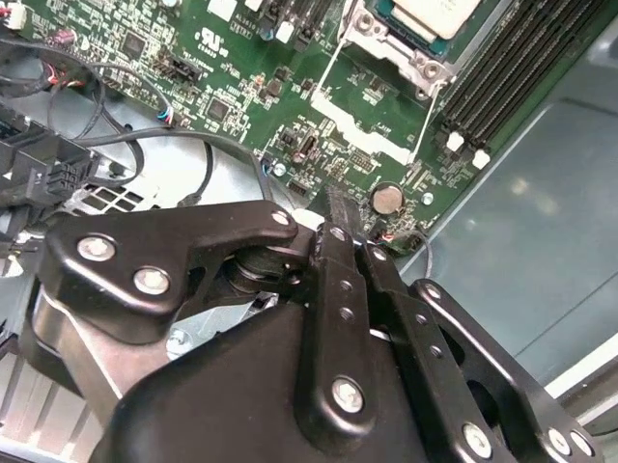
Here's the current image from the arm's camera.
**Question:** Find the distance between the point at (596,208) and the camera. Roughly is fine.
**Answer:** 162 millimetres.

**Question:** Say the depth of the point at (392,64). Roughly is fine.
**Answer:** 223 millimetres.

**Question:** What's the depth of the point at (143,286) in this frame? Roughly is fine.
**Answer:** 67 millimetres.

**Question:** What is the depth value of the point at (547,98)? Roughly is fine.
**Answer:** 226 millimetres.

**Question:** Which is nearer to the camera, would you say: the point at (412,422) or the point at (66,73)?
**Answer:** The point at (412,422).

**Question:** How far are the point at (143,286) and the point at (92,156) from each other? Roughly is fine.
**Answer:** 173 millimetres.

